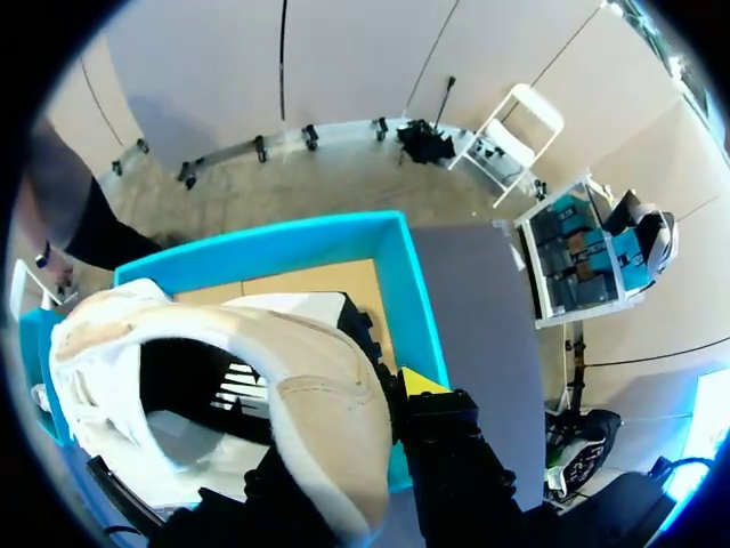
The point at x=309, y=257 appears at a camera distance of 31.3 cm.
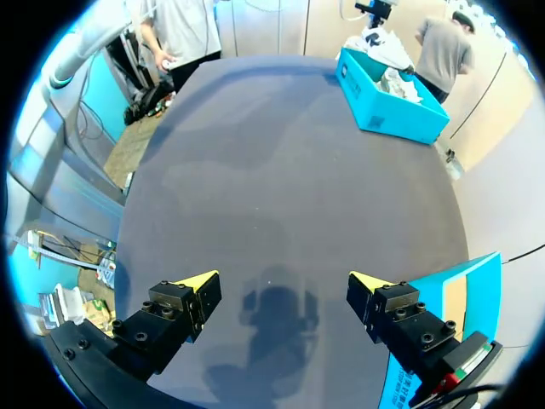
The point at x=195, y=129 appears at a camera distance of 43.1 cm.
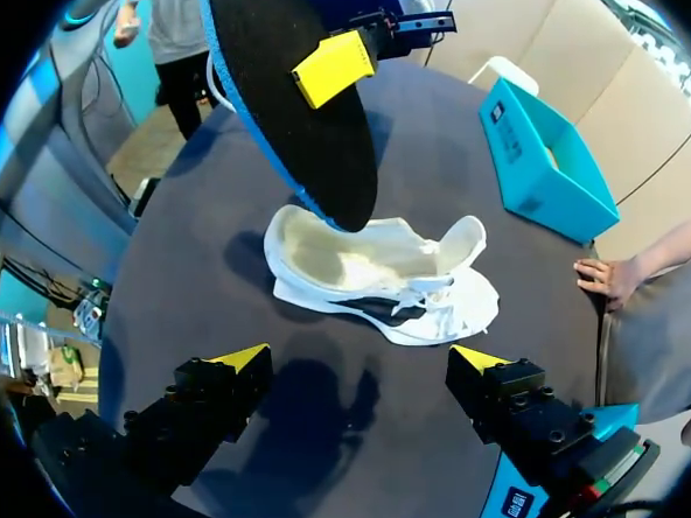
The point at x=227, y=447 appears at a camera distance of 21.2 cm.
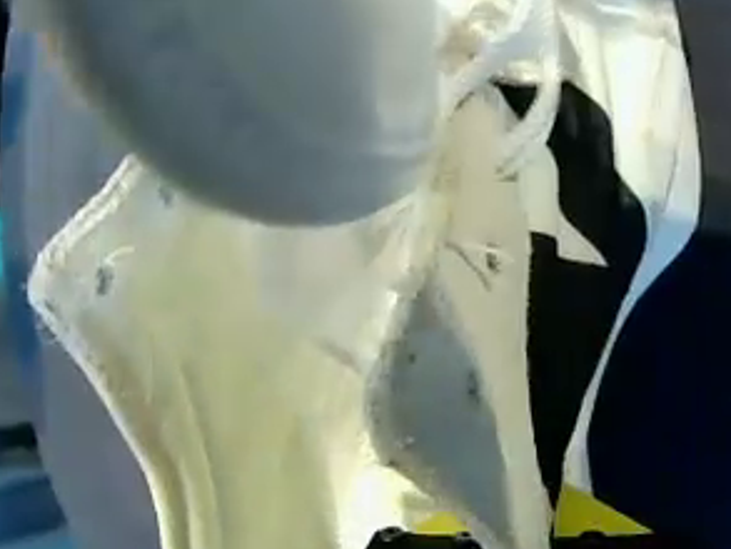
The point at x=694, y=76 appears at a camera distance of 13.4 cm.
